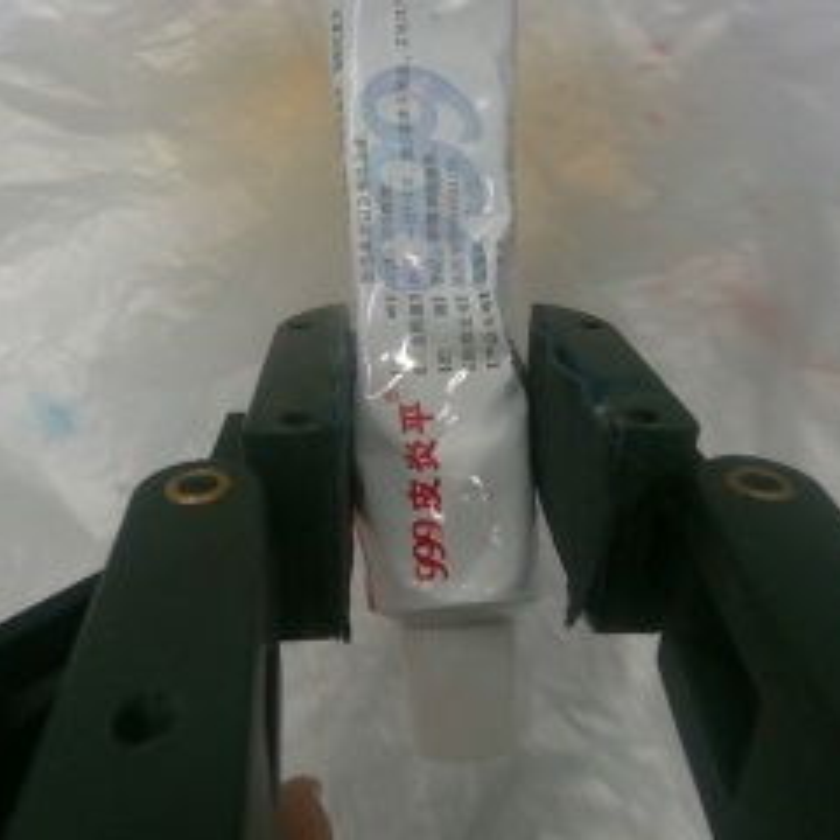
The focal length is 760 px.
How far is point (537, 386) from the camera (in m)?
0.095
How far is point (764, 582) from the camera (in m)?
0.061
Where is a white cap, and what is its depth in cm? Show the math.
Pixel: (456, 656)
Edge pixels: (409, 692), (514, 688)
Span in the image = √((514 - 409)² + (692 - 688)²) = 105 px
Physical span ≈ 1.3 cm
Depth = focal length × physical span / span in the image = 760 × 1.3 / 105 = 9.4 cm
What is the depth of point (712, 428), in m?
0.150
